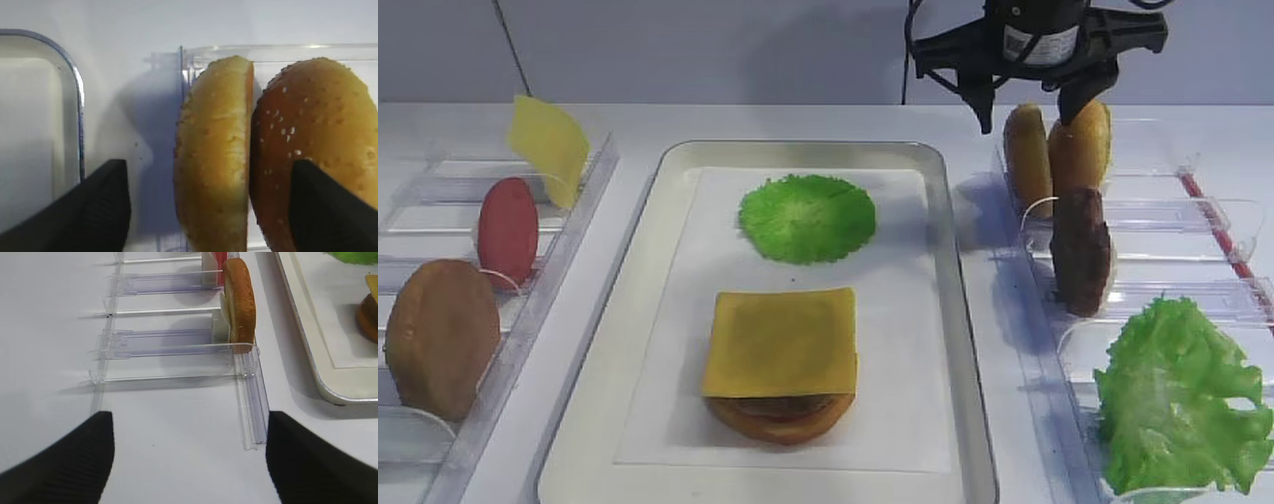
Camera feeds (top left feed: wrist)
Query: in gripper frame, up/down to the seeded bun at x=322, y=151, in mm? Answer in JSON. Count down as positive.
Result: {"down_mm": -6}
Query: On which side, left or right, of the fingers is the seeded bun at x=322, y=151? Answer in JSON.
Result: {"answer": "right"}
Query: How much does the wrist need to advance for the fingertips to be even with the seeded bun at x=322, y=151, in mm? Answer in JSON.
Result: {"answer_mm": 8}
